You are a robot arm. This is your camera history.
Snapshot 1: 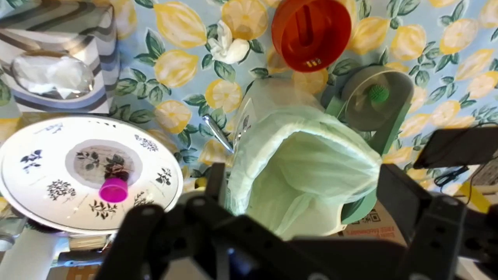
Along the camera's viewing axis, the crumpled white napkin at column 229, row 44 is 475 millimetres out.
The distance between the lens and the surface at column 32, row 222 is 686 millimetres.
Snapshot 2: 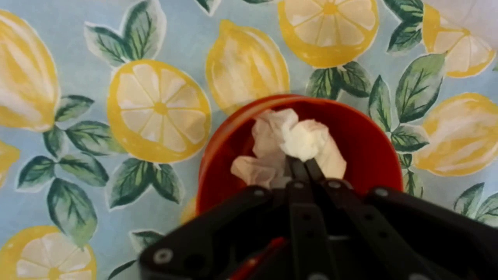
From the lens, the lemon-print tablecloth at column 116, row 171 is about 219 millimetres away.
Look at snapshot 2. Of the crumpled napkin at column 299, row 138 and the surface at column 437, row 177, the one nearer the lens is the crumpled napkin at column 299, row 138.
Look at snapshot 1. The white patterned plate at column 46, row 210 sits 623 millimetres from the camera.
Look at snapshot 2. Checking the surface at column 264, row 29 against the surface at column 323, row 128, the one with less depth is the surface at column 323, row 128.
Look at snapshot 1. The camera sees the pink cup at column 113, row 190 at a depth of 628 millimetres.
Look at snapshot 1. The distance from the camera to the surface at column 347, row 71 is 590 millimetres.
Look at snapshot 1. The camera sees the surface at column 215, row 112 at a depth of 595 millimetres.
